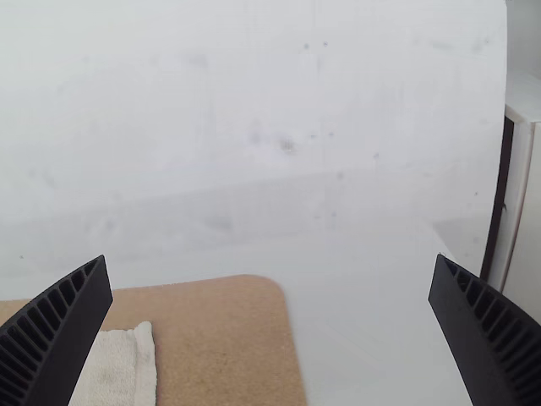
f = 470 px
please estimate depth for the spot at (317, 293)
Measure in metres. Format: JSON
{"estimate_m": 0.420}
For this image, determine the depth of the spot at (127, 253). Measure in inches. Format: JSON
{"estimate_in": 30.6}
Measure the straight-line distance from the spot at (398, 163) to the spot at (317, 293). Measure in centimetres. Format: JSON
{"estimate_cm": 38.7}
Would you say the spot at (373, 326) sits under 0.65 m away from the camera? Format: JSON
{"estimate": true}
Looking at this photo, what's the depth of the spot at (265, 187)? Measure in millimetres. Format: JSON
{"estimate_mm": 733}
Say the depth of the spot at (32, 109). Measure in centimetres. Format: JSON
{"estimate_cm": 61.8}
